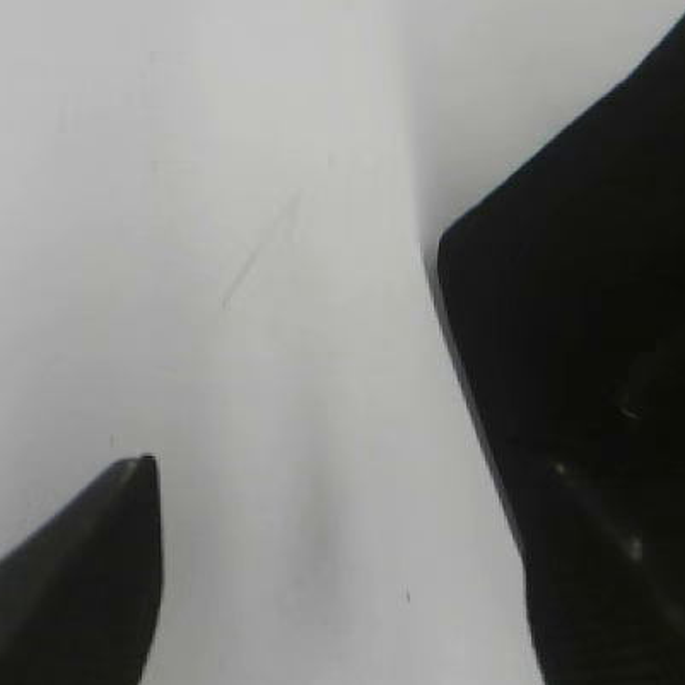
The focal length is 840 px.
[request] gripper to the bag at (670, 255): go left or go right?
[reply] right
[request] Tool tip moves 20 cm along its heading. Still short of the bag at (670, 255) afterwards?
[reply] no
